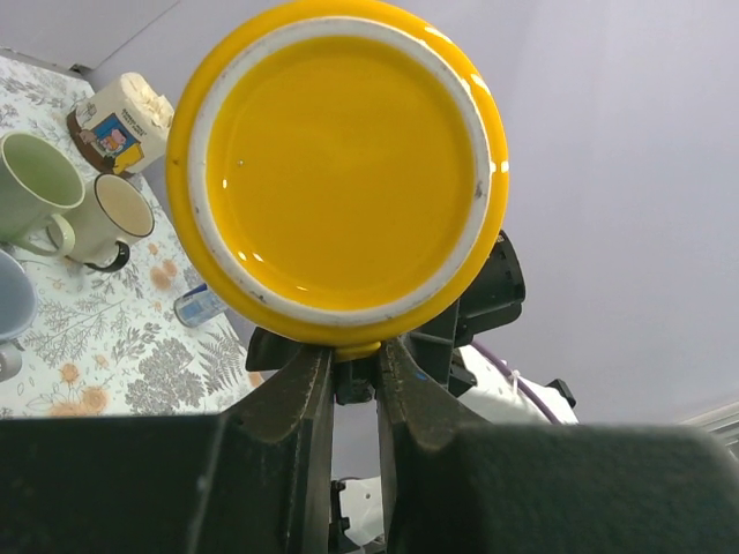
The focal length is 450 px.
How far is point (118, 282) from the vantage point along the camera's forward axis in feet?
1.98

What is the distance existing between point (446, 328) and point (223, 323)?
62.6 centimetres

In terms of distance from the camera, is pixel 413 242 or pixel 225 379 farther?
pixel 225 379

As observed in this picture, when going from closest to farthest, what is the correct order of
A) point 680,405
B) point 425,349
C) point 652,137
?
1. point 425,349
2. point 652,137
3. point 680,405

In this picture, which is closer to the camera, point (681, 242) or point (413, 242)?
point (413, 242)

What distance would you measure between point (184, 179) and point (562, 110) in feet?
2.46

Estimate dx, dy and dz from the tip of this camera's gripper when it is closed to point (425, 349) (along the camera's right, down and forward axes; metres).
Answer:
(0.034, 0.016, 0.075)

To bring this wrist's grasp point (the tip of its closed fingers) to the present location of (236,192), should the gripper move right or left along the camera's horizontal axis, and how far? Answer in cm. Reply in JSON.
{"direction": "left", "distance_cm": 2.7}

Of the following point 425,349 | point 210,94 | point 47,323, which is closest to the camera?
point 210,94

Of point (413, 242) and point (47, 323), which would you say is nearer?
point (413, 242)

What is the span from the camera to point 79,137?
25.55 inches

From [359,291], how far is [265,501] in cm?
6.0

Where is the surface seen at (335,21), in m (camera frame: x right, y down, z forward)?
(-0.005, -0.055, 0.094)

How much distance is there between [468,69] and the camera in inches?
3.91

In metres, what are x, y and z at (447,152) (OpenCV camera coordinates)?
(0.020, -0.029, 0.102)

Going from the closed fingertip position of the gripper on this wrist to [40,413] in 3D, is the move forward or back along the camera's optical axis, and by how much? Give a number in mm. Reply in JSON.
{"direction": "forward", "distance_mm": 278}

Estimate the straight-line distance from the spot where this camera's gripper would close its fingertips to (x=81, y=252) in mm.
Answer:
516

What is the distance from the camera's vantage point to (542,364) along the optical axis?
0.80m

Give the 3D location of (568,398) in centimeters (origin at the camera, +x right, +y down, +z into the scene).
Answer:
(22.6, 12.7, 48.7)

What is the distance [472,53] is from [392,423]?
2.502 feet

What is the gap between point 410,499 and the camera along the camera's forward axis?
5.8 centimetres

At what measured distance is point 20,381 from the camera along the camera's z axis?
42.5 centimetres

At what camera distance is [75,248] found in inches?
21.13

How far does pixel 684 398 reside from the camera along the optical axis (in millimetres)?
782

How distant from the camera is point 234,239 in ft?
0.34

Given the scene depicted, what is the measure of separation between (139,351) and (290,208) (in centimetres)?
55.7

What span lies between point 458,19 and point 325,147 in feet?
2.39
